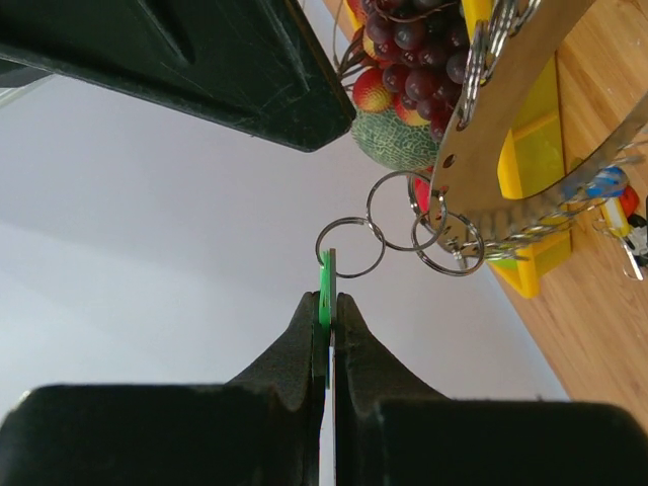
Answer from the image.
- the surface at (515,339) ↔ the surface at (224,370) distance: 0.496 m
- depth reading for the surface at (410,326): 0.735 m
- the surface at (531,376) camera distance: 0.711 m
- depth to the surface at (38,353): 0.779 m
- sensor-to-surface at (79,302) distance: 0.778 m
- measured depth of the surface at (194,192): 0.778 m
